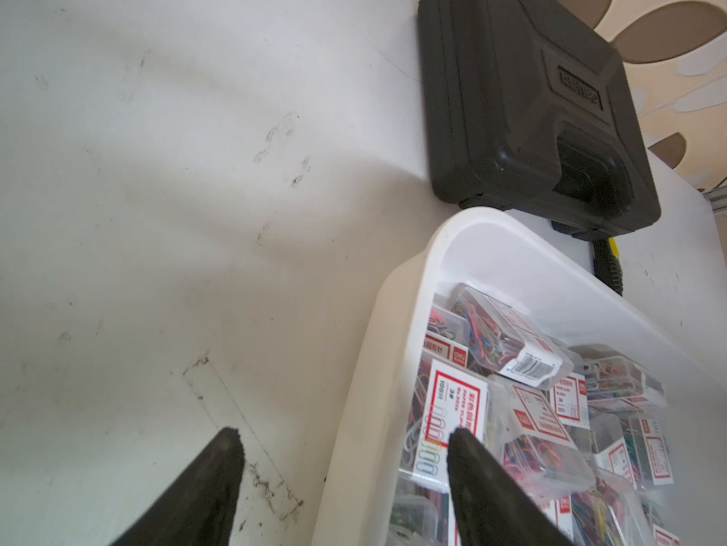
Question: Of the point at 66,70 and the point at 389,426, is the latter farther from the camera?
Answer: no

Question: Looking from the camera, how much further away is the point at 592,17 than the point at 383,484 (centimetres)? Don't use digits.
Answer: twenty-seven centimetres

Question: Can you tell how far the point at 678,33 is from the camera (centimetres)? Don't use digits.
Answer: thirty-eight centimetres

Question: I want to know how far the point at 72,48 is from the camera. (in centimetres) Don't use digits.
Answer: fourteen centimetres

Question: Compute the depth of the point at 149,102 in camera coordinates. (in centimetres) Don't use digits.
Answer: fifteen centimetres

